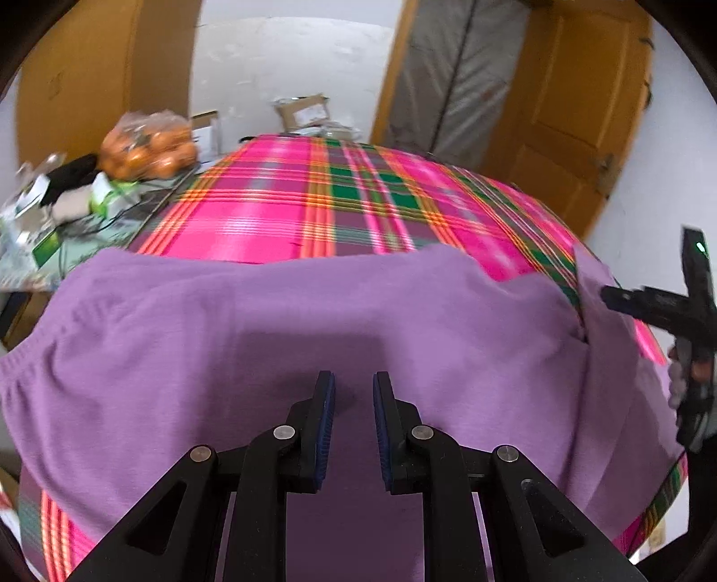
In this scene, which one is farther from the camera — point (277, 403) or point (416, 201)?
point (416, 201)

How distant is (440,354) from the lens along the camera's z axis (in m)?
0.153

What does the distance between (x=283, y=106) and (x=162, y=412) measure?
1310 millimetres

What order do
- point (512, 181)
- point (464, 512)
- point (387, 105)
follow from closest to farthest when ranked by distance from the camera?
point (464, 512), point (387, 105), point (512, 181)

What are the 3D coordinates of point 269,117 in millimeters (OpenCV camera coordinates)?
(-429, -937, 1069)

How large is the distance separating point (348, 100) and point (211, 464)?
1446mm

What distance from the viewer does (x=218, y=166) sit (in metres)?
0.329

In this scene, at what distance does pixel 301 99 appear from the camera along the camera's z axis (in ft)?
3.203

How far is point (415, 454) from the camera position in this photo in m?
0.072

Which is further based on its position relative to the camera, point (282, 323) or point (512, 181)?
point (512, 181)

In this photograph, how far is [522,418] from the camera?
0.137 m

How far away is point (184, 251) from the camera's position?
19.2cm

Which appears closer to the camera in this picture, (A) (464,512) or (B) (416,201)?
(A) (464,512)

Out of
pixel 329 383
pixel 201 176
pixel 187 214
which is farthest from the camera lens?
pixel 201 176

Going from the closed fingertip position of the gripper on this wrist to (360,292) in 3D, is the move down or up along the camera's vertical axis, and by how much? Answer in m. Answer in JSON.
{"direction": "up", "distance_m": 0.044}

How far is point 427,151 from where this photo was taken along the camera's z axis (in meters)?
1.538

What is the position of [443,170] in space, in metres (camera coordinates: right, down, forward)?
(0.182, -0.290, 0.512)

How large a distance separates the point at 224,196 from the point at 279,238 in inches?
4.47

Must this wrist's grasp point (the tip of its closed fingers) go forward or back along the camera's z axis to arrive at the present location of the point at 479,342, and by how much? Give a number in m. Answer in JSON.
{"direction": "forward", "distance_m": 0.034}

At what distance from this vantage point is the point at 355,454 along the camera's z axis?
4.34 inches

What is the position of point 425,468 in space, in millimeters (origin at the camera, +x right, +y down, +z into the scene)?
(19, 45, 67)

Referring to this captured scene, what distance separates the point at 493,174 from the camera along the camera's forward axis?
4.797 feet

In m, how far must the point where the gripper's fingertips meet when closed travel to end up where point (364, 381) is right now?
0.006

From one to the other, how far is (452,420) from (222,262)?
0.573 ft

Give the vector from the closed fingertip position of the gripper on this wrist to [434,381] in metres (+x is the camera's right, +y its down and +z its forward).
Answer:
(0.042, 0.005, 0.011)

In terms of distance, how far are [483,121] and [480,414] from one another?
1.935m

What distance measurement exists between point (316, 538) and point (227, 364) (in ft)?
0.305
